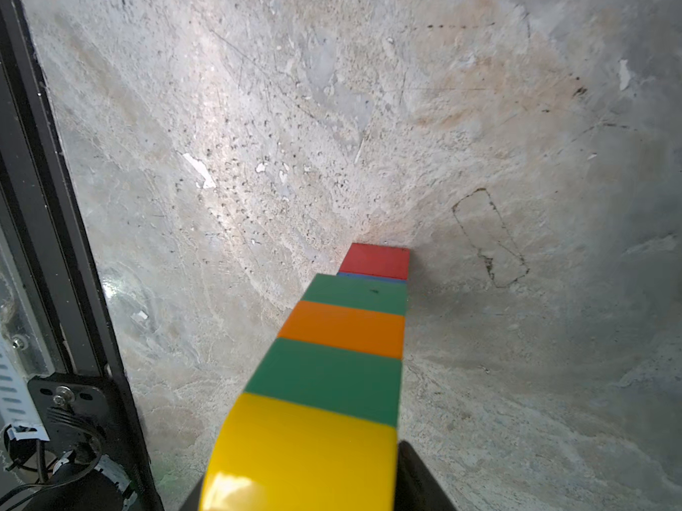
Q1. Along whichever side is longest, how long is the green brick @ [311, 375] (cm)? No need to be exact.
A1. 3 centimetres

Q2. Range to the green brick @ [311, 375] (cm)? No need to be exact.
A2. 8 centimetres

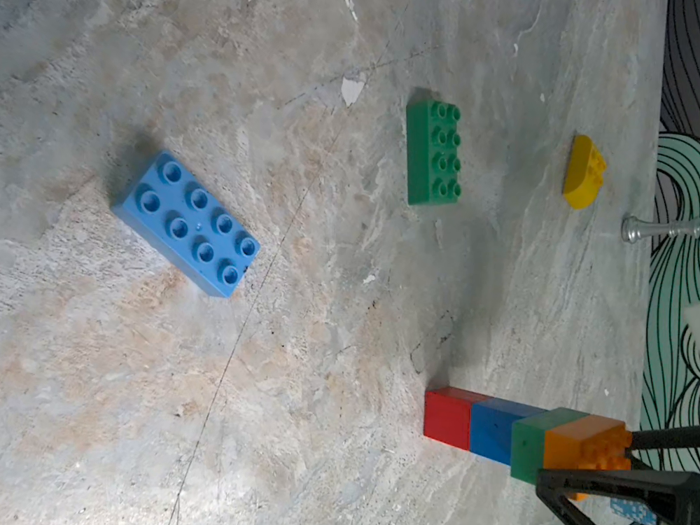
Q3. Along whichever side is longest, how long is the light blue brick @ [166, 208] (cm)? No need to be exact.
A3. 6 centimetres

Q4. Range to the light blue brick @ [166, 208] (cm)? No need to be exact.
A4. 21 centimetres

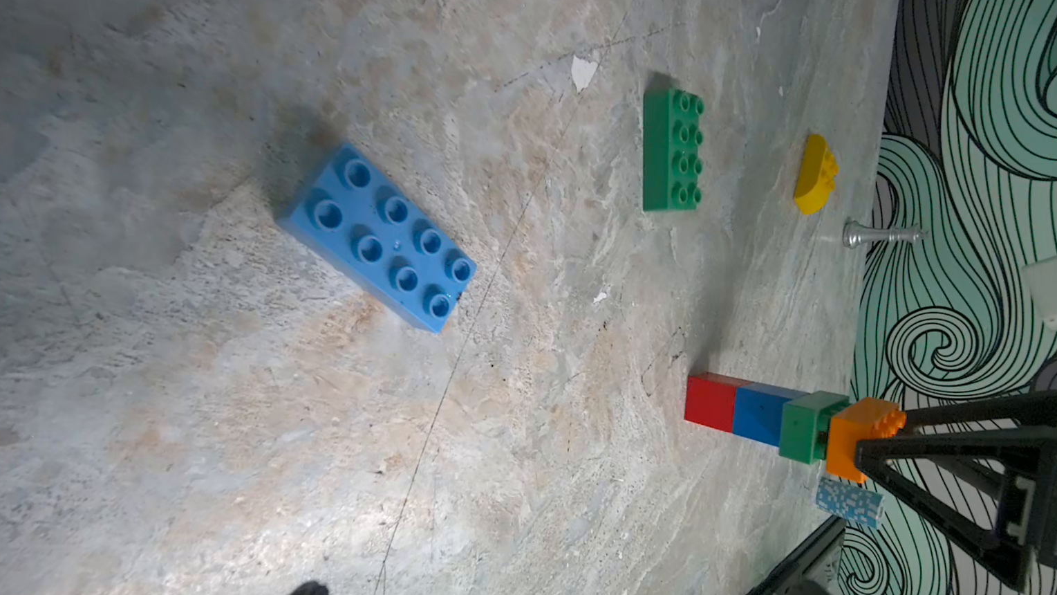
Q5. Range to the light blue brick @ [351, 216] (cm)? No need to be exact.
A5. 16 centimetres

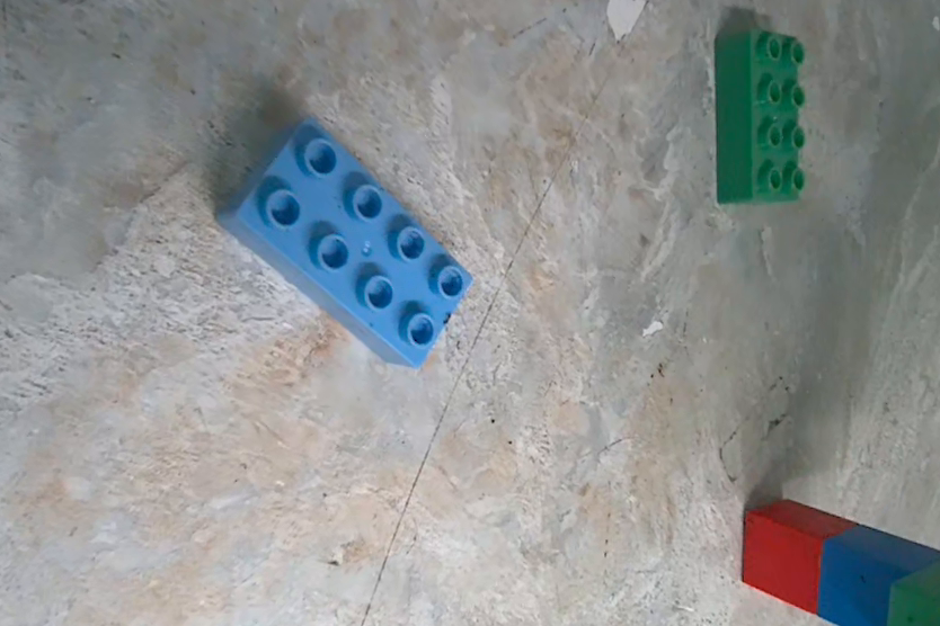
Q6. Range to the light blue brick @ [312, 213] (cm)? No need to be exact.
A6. 20 centimetres

